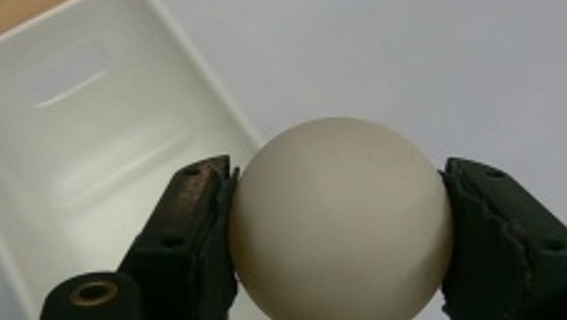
- In terms of distance to the camera, which is greater: the open white bin seen at (68, 123) or the spot at (308, 93)?
= spot at (308, 93)
- Could you estimate how far the spot at (500, 123) is from the camera, in m? Just the number.
= 0.299
- From where this photo was taken, how far away is the spot at (111, 66), in m? Just the number.
= 0.266
- Is it the spot at (153, 108) or the spot at (91, 288) that's closer to the camera?
= spot at (91, 288)
- Compute the depth of the spot at (56, 73) in camera coordinates. Report lengths in m. Just the number.
= 0.291
